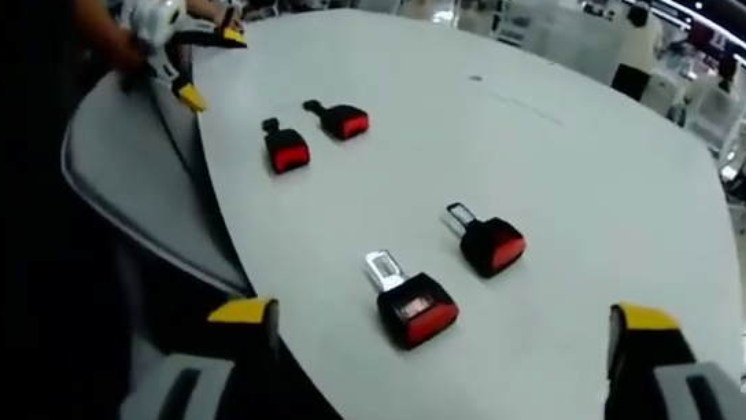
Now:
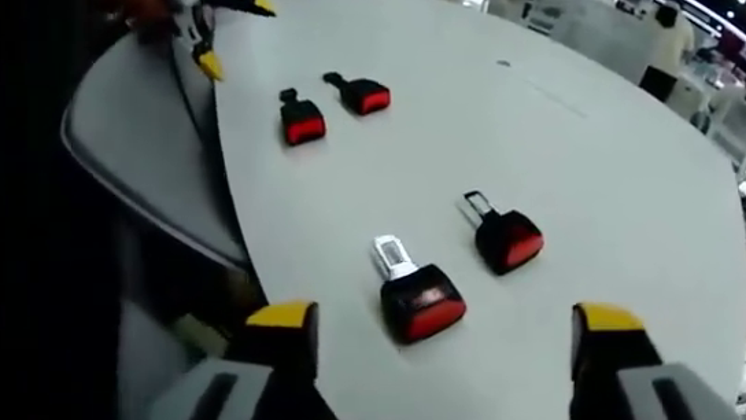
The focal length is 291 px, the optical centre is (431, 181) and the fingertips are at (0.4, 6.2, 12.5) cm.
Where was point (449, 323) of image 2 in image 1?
[443, 326]
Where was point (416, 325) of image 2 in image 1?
[413, 331]
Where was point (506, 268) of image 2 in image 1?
[492, 271]
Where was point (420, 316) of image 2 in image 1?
[416, 322]
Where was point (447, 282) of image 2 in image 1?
[439, 288]
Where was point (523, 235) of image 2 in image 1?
[505, 239]
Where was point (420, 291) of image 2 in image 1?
[413, 298]
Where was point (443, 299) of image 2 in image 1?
[436, 305]
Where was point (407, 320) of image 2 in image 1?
[405, 327]
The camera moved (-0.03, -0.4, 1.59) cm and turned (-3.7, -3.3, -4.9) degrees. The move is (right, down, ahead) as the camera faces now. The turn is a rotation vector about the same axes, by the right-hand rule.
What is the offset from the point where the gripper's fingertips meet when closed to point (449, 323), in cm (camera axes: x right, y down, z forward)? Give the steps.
Match in image 1: (443, 326)
Lens distortion: too large to triangulate
Depth ≈ 19.2 cm
Right of the camera ≈ 1.2 cm
Down from the camera ≈ 10.3 cm
Offset = (right, down, depth) - fingertips = (1.2, 10.3, 19.2) - (0.4, 6.2, 12.5) = (0.8, 4.1, 6.7) cm
Would the fingertips close on that exact spot? no
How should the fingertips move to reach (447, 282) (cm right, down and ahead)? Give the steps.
Match in image 1: (439, 288)
Lens distortion: too large to triangulate
Depth ≈ 20.1 cm
Right of the camera ≈ 1.1 cm
Down from the camera ≈ 7.3 cm
Offset = (right, down, depth) - fingertips = (1.1, 7.3, 20.1) - (0.4, 6.2, 12.5) = (0.7, 1.1, 7.6) cm
Would the fingertips close on that exact spot? no
